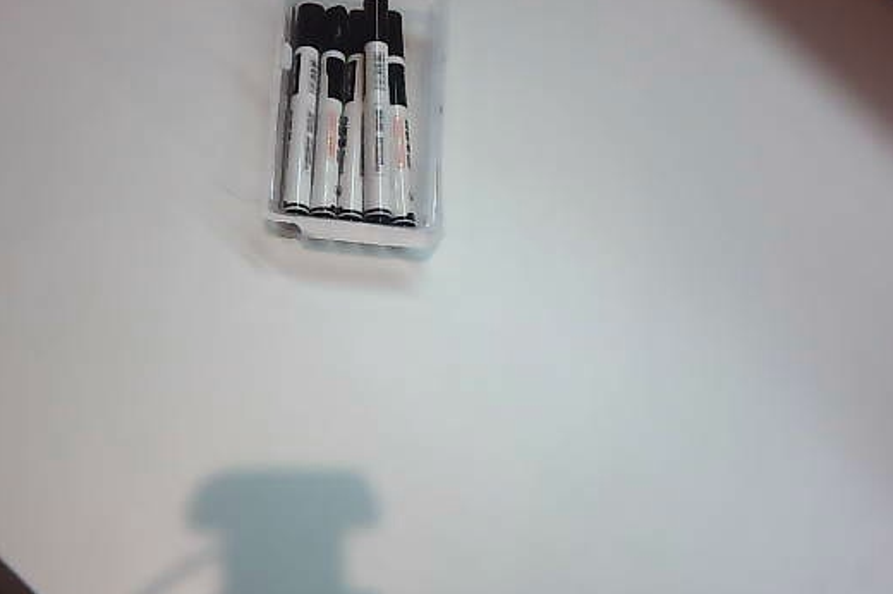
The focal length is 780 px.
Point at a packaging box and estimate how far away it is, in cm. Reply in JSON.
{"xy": [425, 23], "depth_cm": 50.4}
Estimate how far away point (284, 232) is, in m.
0.451
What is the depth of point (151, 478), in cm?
40.4
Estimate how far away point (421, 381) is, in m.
0.443
